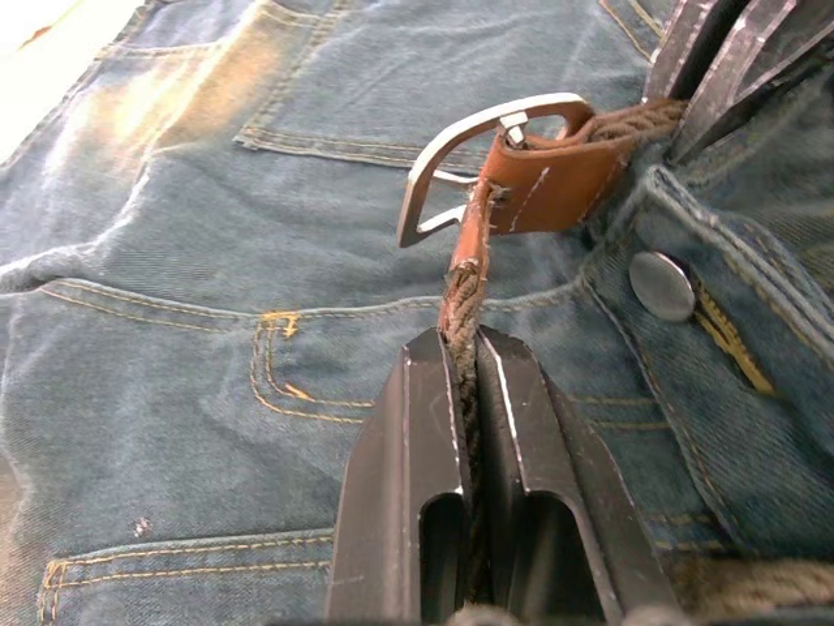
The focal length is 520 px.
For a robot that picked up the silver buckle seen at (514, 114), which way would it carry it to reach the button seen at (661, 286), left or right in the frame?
right
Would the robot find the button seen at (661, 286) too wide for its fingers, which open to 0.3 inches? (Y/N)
Y
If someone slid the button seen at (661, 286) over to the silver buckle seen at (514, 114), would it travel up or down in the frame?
up
